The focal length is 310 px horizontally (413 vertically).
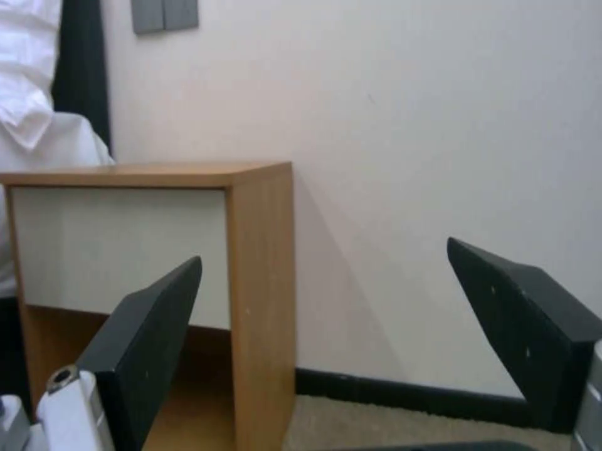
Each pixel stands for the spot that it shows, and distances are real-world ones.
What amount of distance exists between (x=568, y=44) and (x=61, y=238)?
914 millimetres

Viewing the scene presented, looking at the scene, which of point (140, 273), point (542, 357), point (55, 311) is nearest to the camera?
point (542, 357)

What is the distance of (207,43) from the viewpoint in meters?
0.701

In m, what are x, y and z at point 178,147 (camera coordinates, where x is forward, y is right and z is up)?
(0.751, -0.303, 0.150)

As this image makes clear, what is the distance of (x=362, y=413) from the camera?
71.4cm

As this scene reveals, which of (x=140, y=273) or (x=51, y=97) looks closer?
(x=140, y=273)

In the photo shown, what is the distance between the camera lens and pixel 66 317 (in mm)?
560

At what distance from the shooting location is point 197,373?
2.346 ft

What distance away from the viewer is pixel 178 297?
10.4 centimetres

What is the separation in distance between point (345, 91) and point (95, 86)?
0.605 metres

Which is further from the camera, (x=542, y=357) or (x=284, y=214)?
(x=284, y=214)

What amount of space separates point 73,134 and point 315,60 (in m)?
0.554

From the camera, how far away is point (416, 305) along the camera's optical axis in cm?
68.9

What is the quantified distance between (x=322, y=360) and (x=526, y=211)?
0.509 metres

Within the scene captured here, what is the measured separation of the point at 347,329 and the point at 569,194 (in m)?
0.500

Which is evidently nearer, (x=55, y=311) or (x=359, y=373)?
(x=55, y=311)

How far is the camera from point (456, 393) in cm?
69.1

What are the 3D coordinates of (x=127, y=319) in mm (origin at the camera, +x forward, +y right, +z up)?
(86, -49, -20)

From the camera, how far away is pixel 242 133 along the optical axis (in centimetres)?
71.3

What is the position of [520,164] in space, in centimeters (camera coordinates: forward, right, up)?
(61.1, 44.2, 9.7)

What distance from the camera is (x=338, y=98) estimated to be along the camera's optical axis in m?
0.661

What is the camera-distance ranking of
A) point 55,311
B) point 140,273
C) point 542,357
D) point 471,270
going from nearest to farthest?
1. point 542,357
2. point 471,270
3. point 140,273
4. point 55,311

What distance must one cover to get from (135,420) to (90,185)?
0.436 meters
